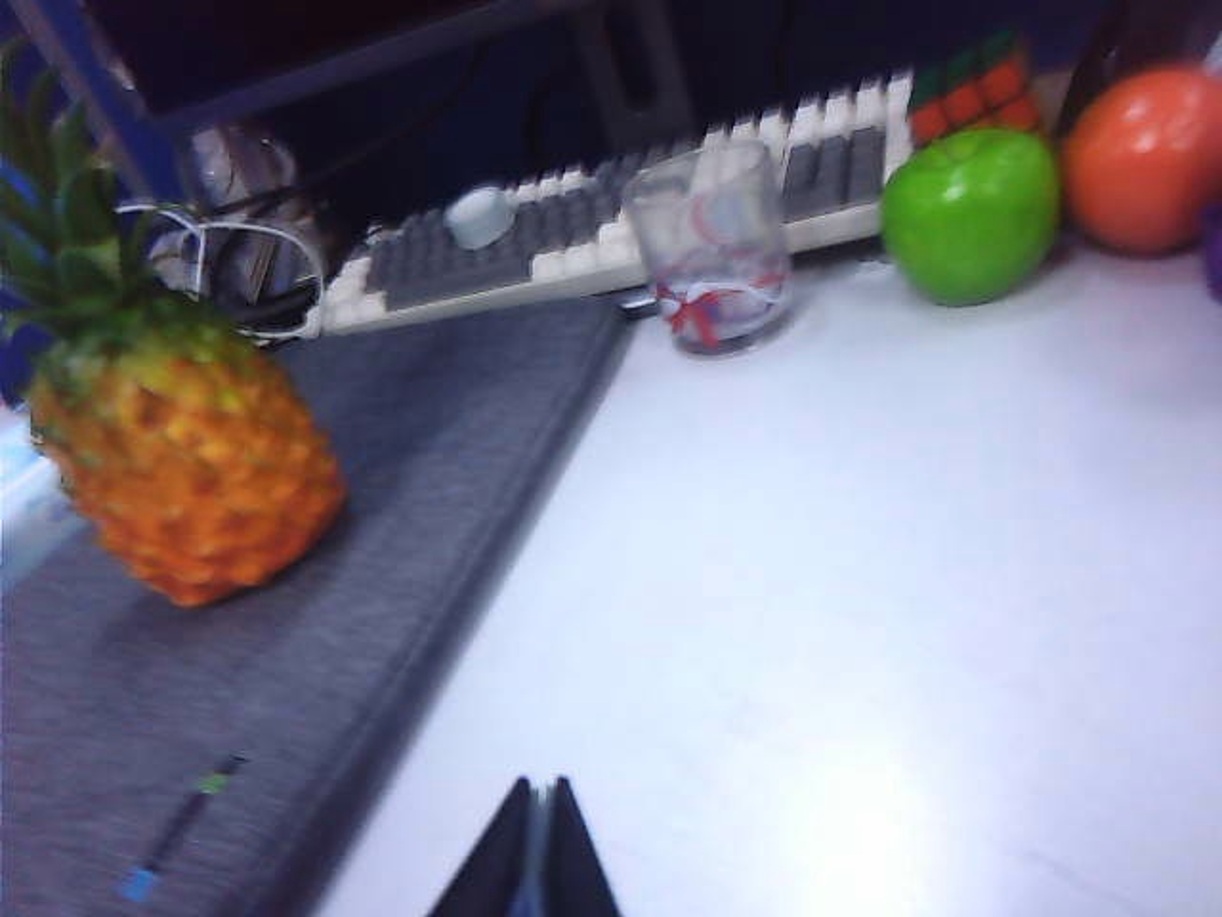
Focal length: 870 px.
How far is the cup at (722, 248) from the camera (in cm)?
43.8
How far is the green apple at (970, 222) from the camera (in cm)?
40.5
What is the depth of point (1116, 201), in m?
0.381
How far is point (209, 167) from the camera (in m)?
0.657
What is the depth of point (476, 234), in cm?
60.6
